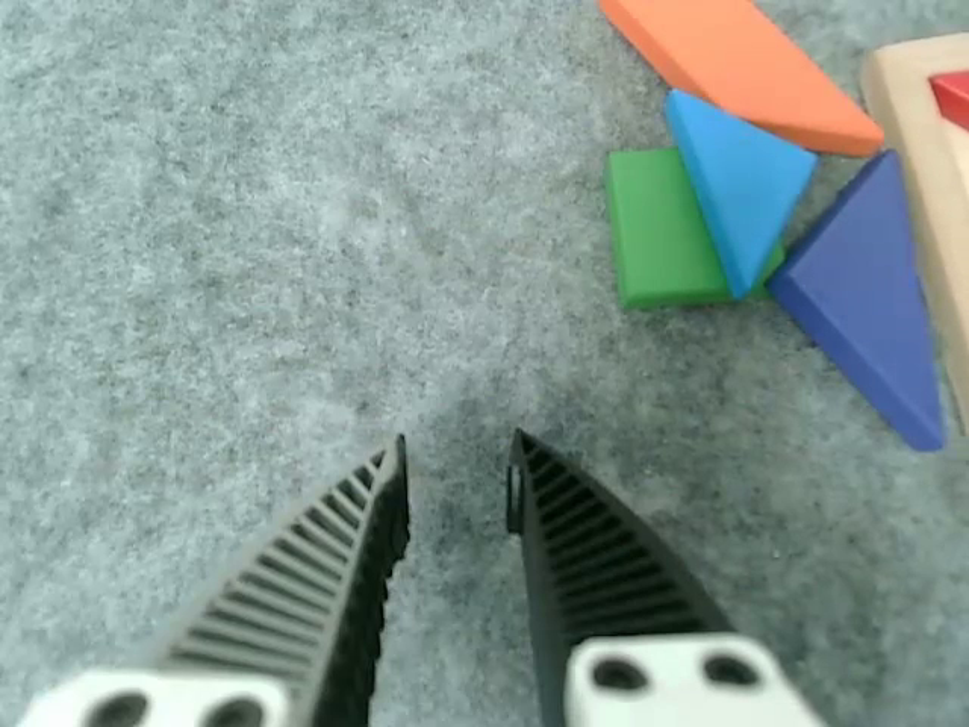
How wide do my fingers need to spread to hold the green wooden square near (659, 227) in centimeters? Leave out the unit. 1.8
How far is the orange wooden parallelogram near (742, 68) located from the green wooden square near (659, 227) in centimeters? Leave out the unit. 4.0
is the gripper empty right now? yes, nothing in it
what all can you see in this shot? Orange, green, light blue and dark blue flat pieces, part of a pale wooden frame with a red piece in it, and the gripper fingers over a mottled grey surface.
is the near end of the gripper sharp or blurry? a bit blurry
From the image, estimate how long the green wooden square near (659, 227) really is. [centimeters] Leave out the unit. 3.4
